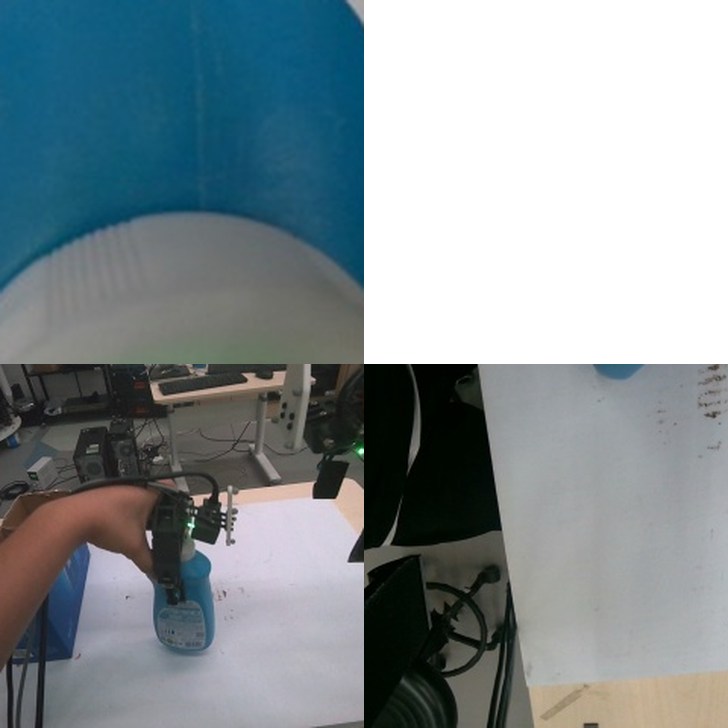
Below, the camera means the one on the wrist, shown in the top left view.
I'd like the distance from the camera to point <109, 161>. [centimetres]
7.8 centimetres or so.
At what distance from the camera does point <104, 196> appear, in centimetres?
Depth: 7.7 centimetres.
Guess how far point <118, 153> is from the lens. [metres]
About 0.078 metres.
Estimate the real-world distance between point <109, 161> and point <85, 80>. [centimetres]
About 1.2 centimetres apart.
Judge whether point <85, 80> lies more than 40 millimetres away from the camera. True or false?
true
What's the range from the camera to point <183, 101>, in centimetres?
8.2 centimetres, roughly.
